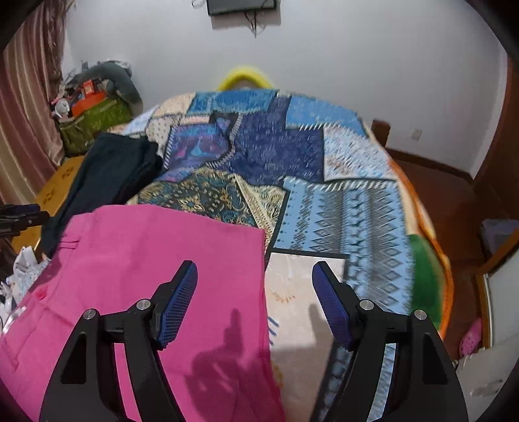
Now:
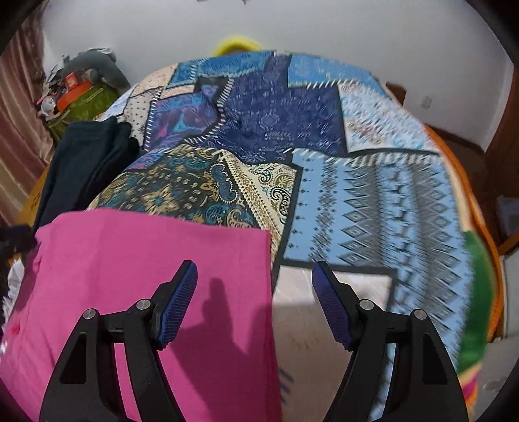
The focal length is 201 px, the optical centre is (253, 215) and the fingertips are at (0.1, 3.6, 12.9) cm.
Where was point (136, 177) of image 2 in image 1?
[170, 186]
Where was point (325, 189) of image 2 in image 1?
[304, 205]
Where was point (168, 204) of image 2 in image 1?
[197, 207]
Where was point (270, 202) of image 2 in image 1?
[266, 212]
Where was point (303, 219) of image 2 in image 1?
[287, 224]
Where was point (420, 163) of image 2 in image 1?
[377, 187]
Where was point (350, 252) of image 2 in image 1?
[318, 245]
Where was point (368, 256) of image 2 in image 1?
[330, 248]
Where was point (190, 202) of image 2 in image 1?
[213, 207]
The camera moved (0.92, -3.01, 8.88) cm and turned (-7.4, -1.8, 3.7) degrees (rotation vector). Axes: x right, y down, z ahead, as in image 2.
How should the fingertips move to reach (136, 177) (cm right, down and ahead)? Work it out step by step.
Match in image 1: (170, 186)
Lens distortion: too large to triangulate
Estimated depth ≈ 19.0 cm
Right of the camera ≈ -12.9 cm
Down from the camera ≈ -4.2 cm
Offset = (right, down, depth) - fingertips = (-12.9, -4.2, 19.0) - (0.1, 3.6, 12.9) = (-13.0, -7.8, 6.1) cm
Is that point where the fingertips would close? no
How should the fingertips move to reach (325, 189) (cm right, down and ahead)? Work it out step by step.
Match in image 1: (304, 205)
Lens distortion: too large to triangulate
Estimated depth ≈ 18.9 cm
Right of the camera ≈ 7.1 cm
Down from the camera ≈ -2.5 cm
Offset = (right, down, depth) - fingertips = (7.1, -2.5, 18.9) - (0.1, 3.6, 12.9) = (7.0, -6.1, 6.0) cm
Is that point where the fingertips would close? no
